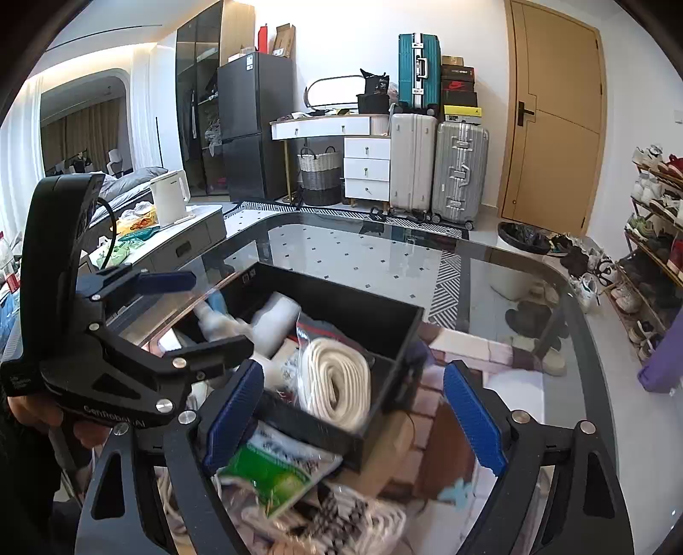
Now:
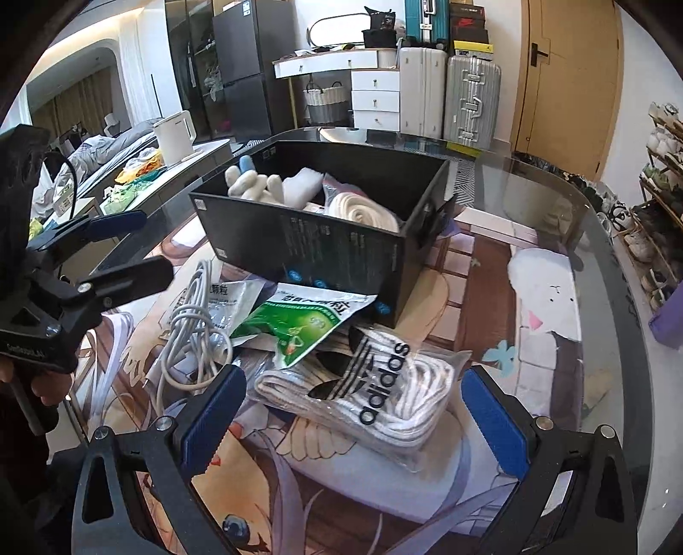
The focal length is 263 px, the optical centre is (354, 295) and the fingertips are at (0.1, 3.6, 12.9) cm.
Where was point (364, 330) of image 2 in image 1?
[330, 485]
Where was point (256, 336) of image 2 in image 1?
[239, 481]
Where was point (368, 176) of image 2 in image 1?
[345, 307]
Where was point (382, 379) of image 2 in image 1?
[344, 527]
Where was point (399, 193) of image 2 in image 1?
[373, 333]
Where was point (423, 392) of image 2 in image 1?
[377, 539]
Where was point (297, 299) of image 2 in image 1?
[274, 450]
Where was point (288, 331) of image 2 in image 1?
[266, 489]
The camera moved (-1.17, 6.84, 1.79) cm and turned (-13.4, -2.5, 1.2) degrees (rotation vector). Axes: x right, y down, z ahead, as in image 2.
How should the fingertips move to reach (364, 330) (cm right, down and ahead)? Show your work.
In image 1: (330, 485)
Lens distortion: too large to triangulate
Estimated depth: about 14.0 cm
Right of the camera = (x - centre x) * depth / focal length = (364 - 354) * 14.0 / 263 = 0.5 cm
Down from the camera = (y - centre y) * depth / focal length = (330 - 295) * 14.0 / 263 = 1.9 cm
Offset = (right, down, depth) - fingertips = (0.5, 1.9, 14.0) - (0.1, 3.6, 12.9) = (0.4, -1.7, 1.1) cm
Between the fingers? maybe
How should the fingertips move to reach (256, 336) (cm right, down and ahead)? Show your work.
In image 1: (239, 481)
Lens distortion: too large to triangulate
Estimated depth: about 14.7 cm
Right of the camera: about -5.8 cm
Down from the camera: about 2.5 cm
Offset = (right, down, depth) - fingertips = (-5.8, 2.5, 14.7) - (0.1, 3.6, 12.9) = (-5.9, -1.1, 1.8) cm
Between the fingers? no
